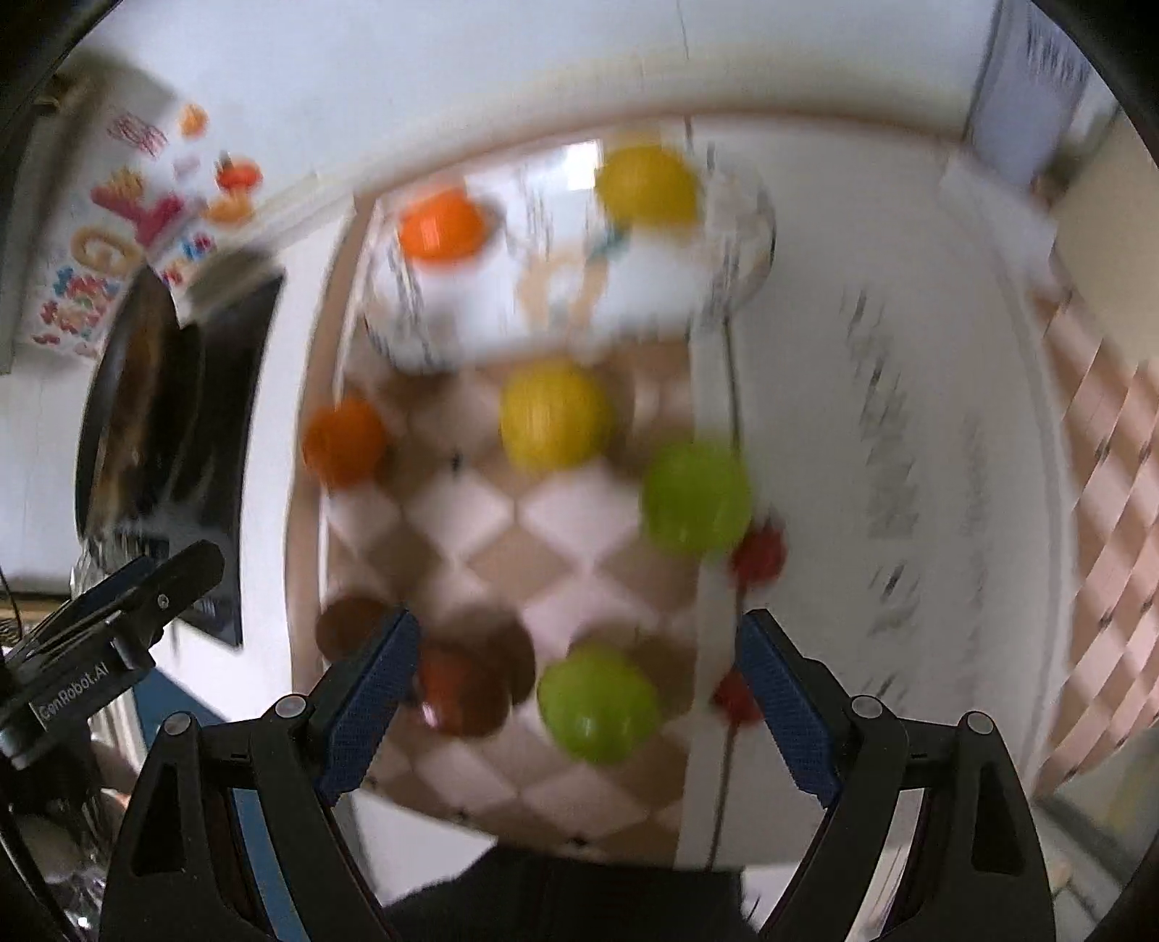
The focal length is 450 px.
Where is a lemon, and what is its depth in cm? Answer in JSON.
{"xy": [557, 417], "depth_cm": 20.4}
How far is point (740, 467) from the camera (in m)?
0.187
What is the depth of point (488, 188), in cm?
27.2
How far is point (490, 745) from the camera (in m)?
0.245
